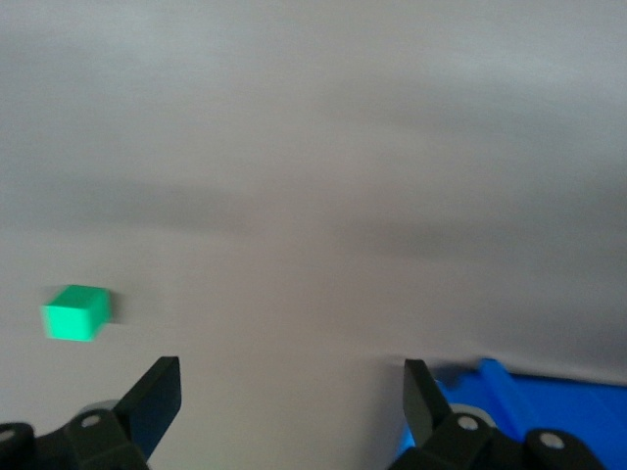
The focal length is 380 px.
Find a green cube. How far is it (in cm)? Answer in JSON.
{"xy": [76, 313], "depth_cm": 32.2}
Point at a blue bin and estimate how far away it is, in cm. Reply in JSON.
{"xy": [539, 407], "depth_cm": 34.5}
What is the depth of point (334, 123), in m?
0.28
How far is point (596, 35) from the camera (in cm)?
25.9
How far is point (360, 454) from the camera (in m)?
0.43
